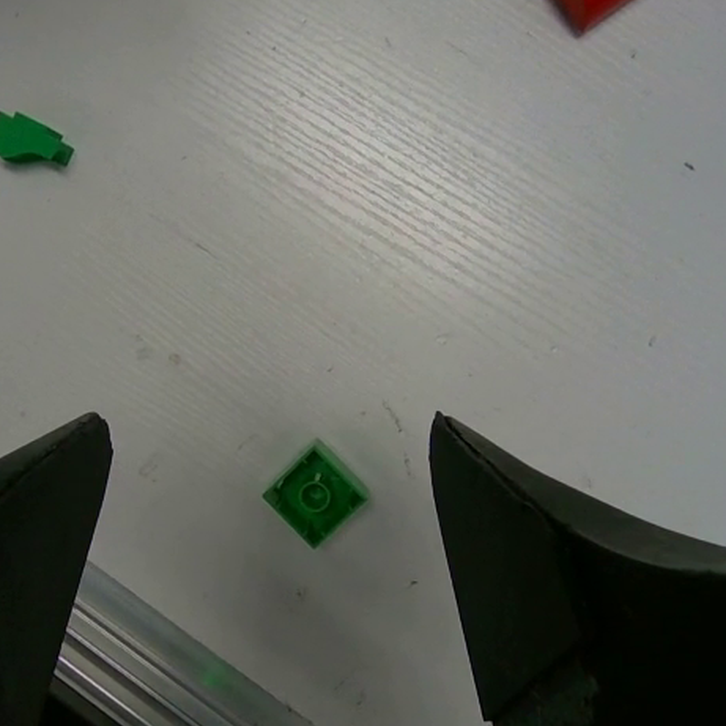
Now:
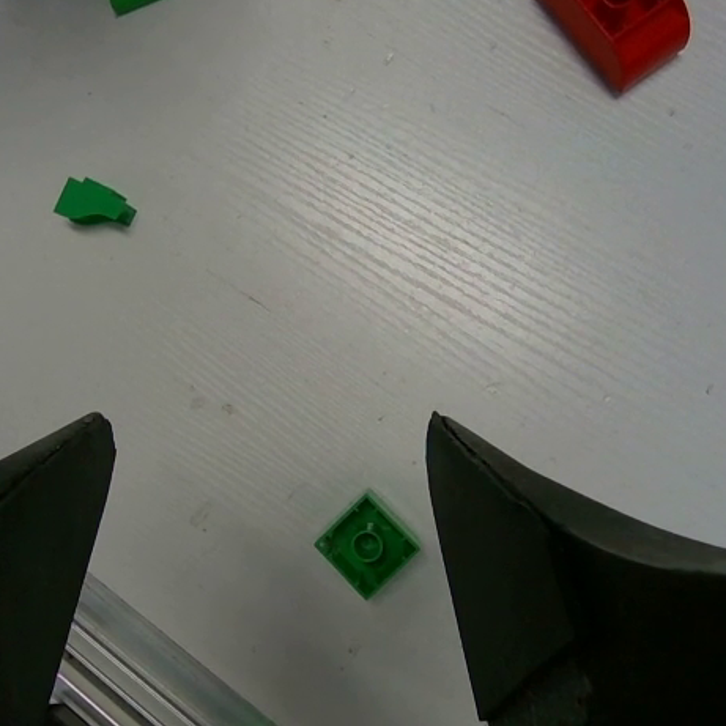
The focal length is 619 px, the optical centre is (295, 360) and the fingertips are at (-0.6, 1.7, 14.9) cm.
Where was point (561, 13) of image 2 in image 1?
out of view
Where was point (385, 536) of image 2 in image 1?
[332, 486]
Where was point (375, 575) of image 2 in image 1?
[322, 524]
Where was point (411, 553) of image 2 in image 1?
[358, 503]
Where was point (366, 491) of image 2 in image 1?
[314, 442]
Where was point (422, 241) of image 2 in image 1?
[375, 187]
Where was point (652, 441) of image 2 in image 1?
[596, 393]
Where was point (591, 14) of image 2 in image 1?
out of view
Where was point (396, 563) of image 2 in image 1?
[342, 512]
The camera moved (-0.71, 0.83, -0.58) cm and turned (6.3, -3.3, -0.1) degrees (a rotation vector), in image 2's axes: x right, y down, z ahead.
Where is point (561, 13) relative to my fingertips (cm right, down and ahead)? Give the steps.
Match in image 1: out of view, so can't triangulate
Depth ≈ 26.7 cm
Right of the camera ≈ 11.7 cm
Down from the camera ≈ -15.2 cm
Offset = (right, down, depth) - fingertips = (11.7, -15.2, 26.7) - (-0.6, 1.7, 14.9) = (12.3, -16.9, 11.8) cm
Is that point where the fingertips would close? no
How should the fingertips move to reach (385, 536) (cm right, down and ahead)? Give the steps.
Match in image 1: (332, 486)
Lens distortion: small
Corrected for the turn = (332, 486) rotated by (-6.3, 3.3, 0.1) degrees = (369, 560)
Disparity in y = 560 - 536 = 24 px
Pixels from centre = 560 - 360 = 200 px
Depth = (focal length × move down - pixels from centre × move ahead) / disparity = (619 × 0.83 - 200 × (-0.58)) / 24 = (513.77 - (-116)) / 24 = 629.77 / 24 = 26.2 cm
Right of the camera = (x - centre x) × depth / focal length = (385 - 295) × 26.2 / 619 = 3.8 cm
Down from the camera = (y - centre y) × depth / focal length = (536 - 360) × 26.2 / 619 = 7.4 cm
Offset = (right, down, depth) - fingertips = (3.8, 7.4, 26.2) - (-0.6, 1.7, 14.9) = (4.4, 5.7, 11.3) cm
Is that point where the fingertips would close? no
